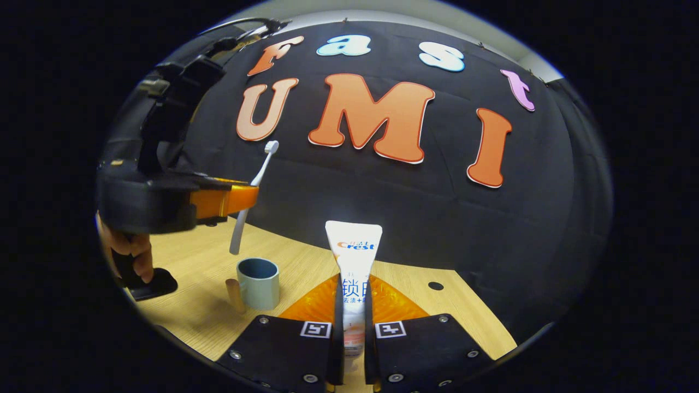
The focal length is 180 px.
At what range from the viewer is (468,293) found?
33.9cm

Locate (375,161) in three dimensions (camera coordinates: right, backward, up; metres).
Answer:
(0.066, -0.458, 0.121)

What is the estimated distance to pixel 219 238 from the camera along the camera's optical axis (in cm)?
40.7

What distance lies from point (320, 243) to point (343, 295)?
459 mm

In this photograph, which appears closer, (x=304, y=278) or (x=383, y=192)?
(x=304, y=278)

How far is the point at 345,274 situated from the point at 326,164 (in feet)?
1.358

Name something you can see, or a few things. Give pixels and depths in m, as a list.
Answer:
- light wooden desktop [306, 267]: 0.399 m
- blue-grey cup [258, 283]: 0.201 m
- white toothpaste tube [353, 256]: 0.136 m

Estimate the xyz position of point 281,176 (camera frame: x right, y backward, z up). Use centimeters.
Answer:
(-22.8, -52.8, 9.1)

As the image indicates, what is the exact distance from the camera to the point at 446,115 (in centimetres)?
38.0

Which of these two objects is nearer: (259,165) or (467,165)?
(467,165)

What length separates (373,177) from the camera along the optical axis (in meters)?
0.469

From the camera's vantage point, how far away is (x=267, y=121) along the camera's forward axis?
0.498 m

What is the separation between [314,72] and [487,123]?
58.4 centimetres

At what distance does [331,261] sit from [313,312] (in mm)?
403

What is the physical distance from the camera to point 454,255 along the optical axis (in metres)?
0.470

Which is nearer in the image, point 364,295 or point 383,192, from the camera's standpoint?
point 364,295

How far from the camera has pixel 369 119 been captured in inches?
16.93

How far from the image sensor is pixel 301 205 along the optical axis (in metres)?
0.534
